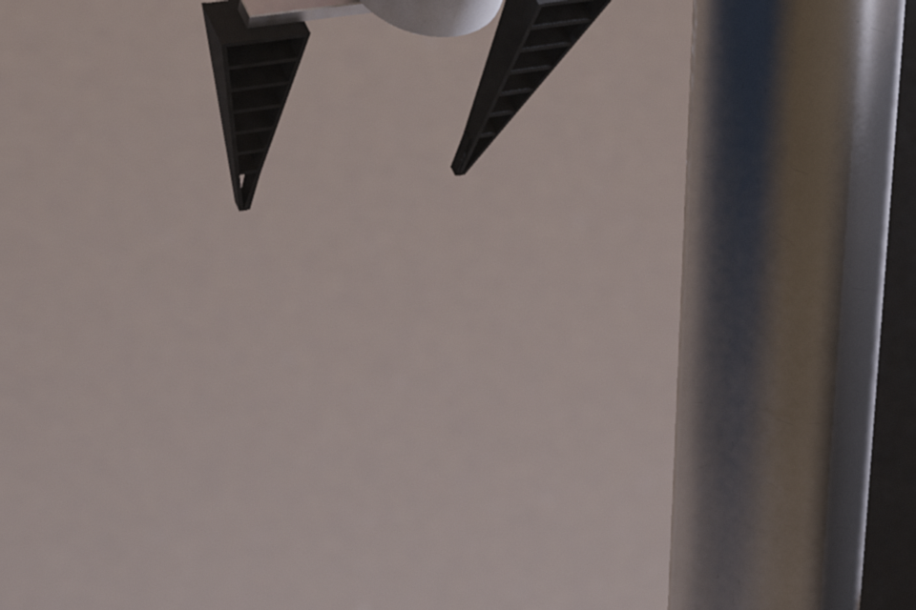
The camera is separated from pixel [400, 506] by 3.0 meters.
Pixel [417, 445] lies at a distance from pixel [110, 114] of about 1.2 meters.
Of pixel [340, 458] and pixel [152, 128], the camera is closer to pixel [340, 458].
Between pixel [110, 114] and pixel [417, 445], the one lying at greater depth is pixel [110, 114].
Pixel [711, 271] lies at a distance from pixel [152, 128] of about 3.6 meters.
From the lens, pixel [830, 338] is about 0.5 meters away.
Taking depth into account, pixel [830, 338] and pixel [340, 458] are 2.6 meters apart.
